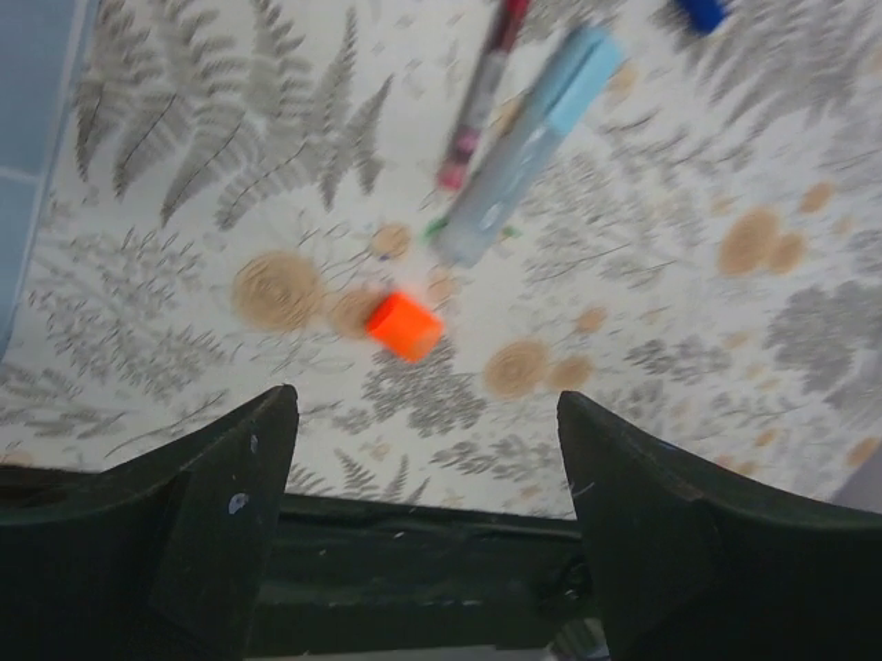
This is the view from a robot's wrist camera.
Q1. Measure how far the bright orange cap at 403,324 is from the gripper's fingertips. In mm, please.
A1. 117

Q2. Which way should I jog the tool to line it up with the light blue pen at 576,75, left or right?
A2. right

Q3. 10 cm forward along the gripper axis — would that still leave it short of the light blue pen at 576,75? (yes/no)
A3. yes

